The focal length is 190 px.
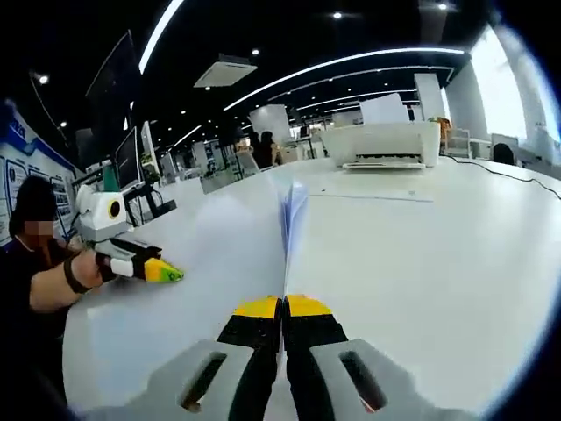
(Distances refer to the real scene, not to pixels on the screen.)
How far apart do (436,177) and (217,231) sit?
52.2cm

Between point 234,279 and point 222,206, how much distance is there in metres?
0.330

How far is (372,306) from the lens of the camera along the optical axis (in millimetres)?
116

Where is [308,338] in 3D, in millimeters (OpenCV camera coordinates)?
(11, 51, 62)

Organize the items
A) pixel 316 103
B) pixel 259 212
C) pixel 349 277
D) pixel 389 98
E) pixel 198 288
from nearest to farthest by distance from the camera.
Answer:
pixel 349 277 < pixel 198 288 < pixel 259 212 < pixel 389 98 < pixel 316 103

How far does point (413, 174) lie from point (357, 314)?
0.438 meters

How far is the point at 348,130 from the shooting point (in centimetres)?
53.8

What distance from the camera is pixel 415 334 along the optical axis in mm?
78

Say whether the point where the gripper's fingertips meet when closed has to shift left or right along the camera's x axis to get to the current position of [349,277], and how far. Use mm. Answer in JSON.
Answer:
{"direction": "right", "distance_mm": 51}

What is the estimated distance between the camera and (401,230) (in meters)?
0.196

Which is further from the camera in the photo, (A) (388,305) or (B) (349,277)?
(B) (349,277)

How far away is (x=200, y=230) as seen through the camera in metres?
0.352

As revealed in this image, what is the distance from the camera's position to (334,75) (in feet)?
13.184

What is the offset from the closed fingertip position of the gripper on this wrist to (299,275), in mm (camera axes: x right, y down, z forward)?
(6, 6, 45)

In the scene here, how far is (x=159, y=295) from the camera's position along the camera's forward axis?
0.569 ft

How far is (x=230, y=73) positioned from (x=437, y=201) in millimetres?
3650

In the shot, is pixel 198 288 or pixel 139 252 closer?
pixel 198 288

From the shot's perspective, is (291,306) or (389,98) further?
(389,98)

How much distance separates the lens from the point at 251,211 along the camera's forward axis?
0.388 meters

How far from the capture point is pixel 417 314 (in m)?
0.091

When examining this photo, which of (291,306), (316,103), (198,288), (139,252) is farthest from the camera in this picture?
(316,103)

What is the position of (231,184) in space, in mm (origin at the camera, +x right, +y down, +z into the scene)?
(-223, -129, 807)

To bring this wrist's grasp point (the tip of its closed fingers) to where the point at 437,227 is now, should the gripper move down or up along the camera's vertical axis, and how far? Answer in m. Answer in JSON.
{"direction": "up", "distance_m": 0.037}

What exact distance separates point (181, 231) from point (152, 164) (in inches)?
127.92

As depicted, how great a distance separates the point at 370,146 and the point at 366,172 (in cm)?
12.7

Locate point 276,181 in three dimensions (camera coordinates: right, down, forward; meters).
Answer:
(-0.017, -0.108, 0.635)

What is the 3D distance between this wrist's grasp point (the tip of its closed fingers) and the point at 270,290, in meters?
0.043
